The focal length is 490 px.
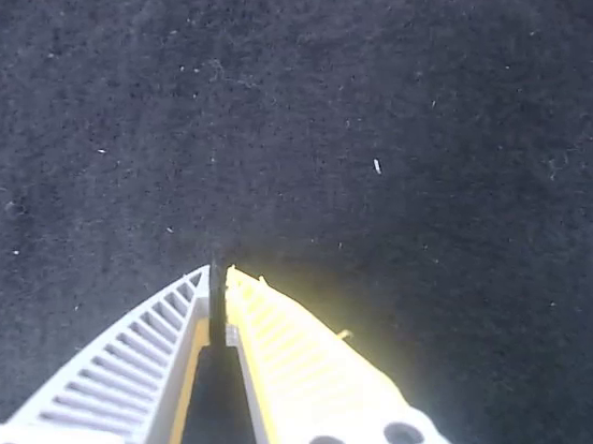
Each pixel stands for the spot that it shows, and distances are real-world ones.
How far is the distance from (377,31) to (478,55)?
0.097 ft

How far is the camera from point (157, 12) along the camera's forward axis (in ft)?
0.44

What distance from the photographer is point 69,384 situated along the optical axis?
84 millimetres

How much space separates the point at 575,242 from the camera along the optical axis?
14.3cm

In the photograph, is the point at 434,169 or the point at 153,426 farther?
the point at 434,169

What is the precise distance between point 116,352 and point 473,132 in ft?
0.36

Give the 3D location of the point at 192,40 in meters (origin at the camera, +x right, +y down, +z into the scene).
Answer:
(-0.029, -0.051, 0.134)

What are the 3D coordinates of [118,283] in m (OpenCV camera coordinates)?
(-0.048, 0.017, 0.130)

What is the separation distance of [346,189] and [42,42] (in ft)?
0.31

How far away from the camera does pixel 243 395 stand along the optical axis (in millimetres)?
131

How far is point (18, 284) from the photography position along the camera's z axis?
0.13m

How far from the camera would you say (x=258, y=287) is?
4.57 inches

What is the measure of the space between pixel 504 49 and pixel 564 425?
0.11 meters

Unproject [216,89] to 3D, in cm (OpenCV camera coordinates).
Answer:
(-2.2, -3.7, 13.5)

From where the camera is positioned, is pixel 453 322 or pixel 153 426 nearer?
pixel 153 426

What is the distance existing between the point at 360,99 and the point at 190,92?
0.05 metres

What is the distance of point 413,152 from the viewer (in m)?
0.14

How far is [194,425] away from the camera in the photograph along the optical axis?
0.431ft

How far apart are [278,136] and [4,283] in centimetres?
8.4

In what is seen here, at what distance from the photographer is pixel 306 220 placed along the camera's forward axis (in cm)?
13.6
